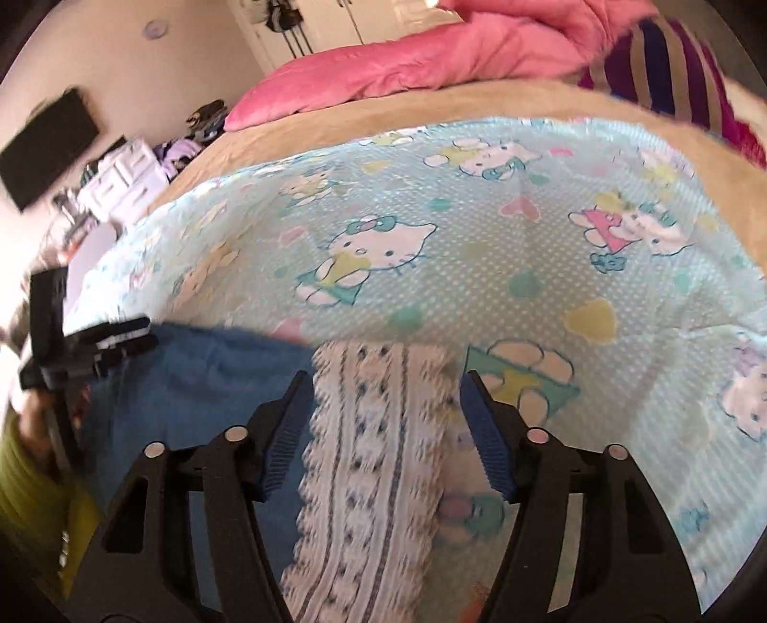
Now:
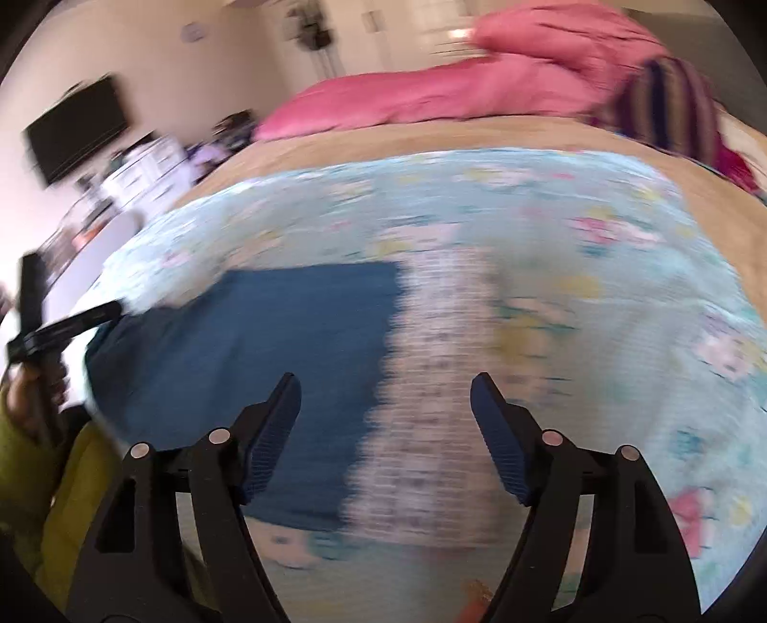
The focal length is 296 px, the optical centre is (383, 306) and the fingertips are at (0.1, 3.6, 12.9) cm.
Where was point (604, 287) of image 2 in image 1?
[618, 320]
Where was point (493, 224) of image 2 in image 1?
[477, 224]
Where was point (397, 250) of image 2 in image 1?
[355, 269]
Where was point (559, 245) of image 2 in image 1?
[561, 256]
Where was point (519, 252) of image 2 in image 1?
[513, 269]
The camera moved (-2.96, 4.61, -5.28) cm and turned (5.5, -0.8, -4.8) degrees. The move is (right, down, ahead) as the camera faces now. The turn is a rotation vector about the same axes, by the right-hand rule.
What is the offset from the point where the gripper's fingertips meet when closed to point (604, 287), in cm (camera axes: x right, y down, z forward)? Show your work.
Same point in image 1: (618, 320)
Lens distortion: too large to triangulate
Depth by eye ≈ 18.5 cm
Right of the camera ≈ 17.4 cm
Down from the camera ≈ -1.5 cm
From the fingertips = (right, down, depth) - fingertips = (17.4, -1.5, 18.5) - (0.1, 3.6, 12.9) = (17.3, -5.1, 5.6) cm
Between the fingers? no
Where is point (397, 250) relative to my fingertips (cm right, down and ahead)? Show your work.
Same point in image 1: (355, 269)
Lens distortion: small
Corrected for the turn = (355, 269) rotated by (-5.5, 0.8, 4.8) degrees = (361, 296)
Parallax in y = 296 - 250 = 46 px
Pixels from centre = 296 - 306 = -10 px
Depth = (focal length × move down - pixels from centre × move ahead) / parallax = (296 × 4.61 - (-10) × (-5.28)) / 46 = (1364.56 - 52.8) / 46 = 1311.76 / 46 = 28.5 cm
Right of the camera = (x - centre x) × depth / focal length = (397 - 383) × 28.5 / 296 = 1.3 cm
Down from the camera = (y - centre y) × depth / focal length = (250 - 306) × 28.5 / 296 = -5.4 cm
From the fingertips = (right, down, depth) - fingertips = (1.3, -5.4, 28.5) - (0.1, 3.6, 12.9) = (1.2, -9.0, 15.6) cm
Between the fingers? no
